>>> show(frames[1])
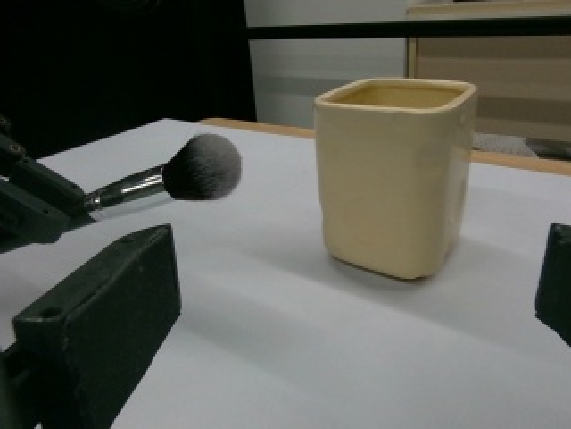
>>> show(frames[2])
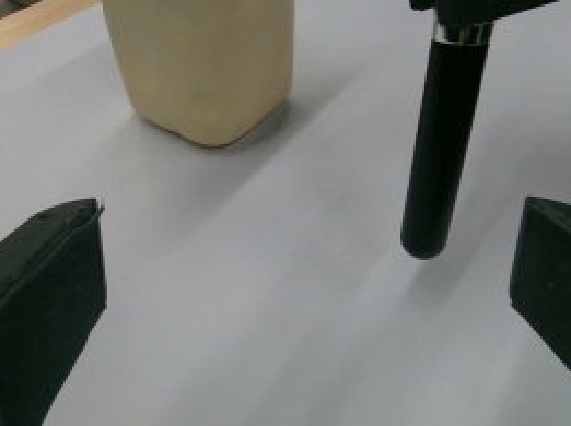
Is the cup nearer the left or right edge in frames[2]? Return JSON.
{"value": "left"}
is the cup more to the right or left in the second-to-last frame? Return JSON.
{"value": "right"}
